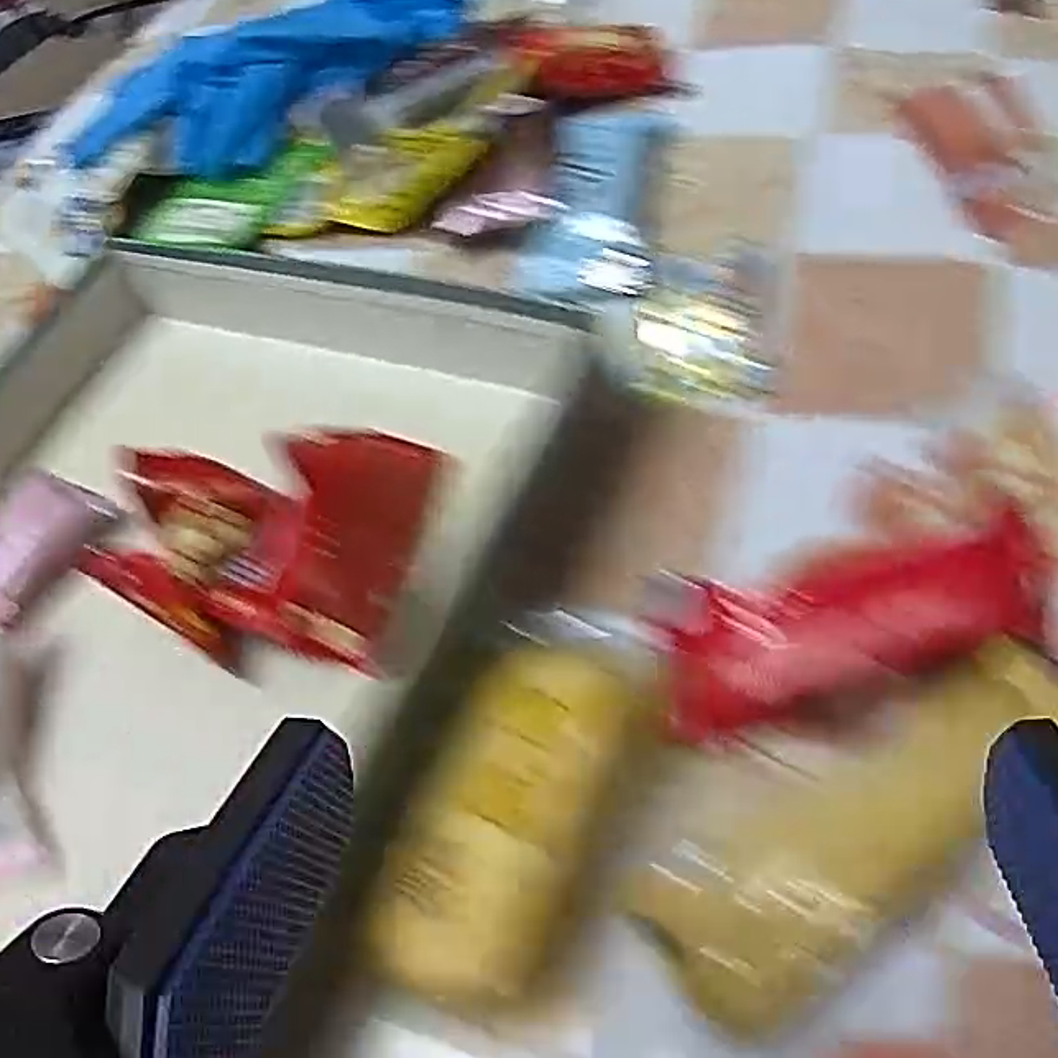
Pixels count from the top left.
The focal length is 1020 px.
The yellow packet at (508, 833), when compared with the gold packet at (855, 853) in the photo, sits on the left.
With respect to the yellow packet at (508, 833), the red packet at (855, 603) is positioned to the right in the frame.
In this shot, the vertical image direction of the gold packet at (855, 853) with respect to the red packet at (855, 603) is down.
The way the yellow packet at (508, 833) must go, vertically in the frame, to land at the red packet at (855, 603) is up.
